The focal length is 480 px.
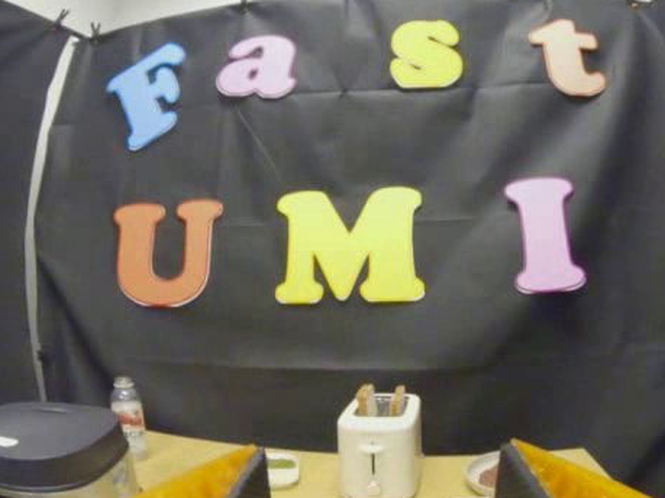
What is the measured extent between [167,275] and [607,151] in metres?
1.157

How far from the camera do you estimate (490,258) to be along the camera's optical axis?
3.313 ft

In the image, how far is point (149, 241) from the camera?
46.08 inches

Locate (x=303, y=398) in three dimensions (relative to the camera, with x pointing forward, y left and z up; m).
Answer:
(1.033, 0.072, -0.395)

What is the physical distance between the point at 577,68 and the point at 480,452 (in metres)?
1.139

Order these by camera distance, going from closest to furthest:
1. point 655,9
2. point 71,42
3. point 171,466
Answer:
point 171,466
point 655,9
point 71,42

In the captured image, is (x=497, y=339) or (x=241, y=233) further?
(x=241, y=233)

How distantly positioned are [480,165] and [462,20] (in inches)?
20.14

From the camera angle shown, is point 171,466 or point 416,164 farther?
point 416,164

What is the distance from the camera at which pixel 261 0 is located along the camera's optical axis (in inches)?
48.62

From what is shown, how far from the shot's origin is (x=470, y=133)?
1.085m

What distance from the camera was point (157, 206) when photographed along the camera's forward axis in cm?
118.7

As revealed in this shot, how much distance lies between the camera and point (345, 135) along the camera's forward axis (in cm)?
113.3

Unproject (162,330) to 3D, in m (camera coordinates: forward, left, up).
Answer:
(1.121, 0.438, -0.232)

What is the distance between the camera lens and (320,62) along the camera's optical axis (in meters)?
1.177

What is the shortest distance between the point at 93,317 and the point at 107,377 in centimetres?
18.7

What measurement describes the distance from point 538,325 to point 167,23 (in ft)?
4.806

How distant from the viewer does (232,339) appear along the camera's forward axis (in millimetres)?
1091

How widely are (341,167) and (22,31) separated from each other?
117.6 cm

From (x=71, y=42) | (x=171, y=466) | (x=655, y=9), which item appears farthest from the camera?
(x=71, y=42)

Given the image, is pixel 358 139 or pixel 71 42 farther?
pixel 71 42

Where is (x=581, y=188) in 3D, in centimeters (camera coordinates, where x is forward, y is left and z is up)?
(97.0, -57.9, 16.8)

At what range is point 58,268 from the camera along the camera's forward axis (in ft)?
3.832
